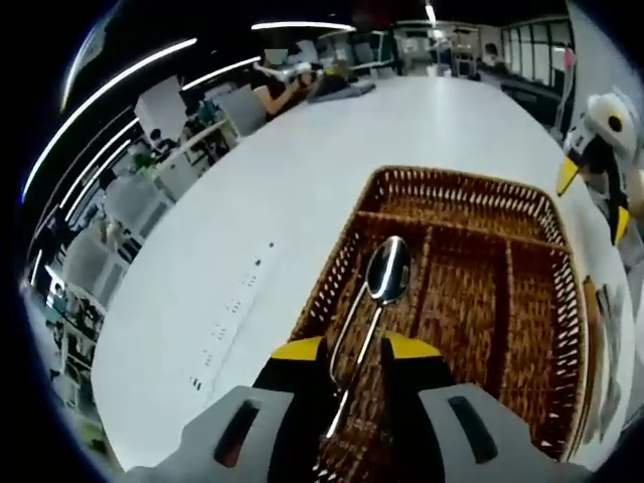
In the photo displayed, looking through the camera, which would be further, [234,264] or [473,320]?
[234,264]

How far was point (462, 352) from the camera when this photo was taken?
14.9 centimetres

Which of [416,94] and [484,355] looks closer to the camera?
[484,355]

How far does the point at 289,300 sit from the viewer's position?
9.07 inches

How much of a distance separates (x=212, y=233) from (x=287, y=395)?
38.9 centimetres

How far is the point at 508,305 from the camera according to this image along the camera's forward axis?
129mm

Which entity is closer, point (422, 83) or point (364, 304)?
point (364, 304)

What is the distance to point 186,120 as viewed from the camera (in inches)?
78.69

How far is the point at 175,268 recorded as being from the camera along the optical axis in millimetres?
328

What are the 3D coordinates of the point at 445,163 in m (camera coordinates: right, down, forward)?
(0.177, -0.151, 0.328)

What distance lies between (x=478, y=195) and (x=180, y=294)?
483mm

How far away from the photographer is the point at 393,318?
0.613 ft

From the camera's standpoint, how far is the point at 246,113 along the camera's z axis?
3.470 feet

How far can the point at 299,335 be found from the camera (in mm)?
157

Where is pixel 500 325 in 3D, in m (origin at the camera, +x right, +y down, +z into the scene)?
(0.132, 0.066, 0.138)

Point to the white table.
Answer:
(191, 252)

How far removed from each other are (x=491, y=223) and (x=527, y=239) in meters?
0.074

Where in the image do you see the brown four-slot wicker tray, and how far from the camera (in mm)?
(463, 186), 239 mm

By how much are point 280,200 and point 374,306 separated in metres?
0.259
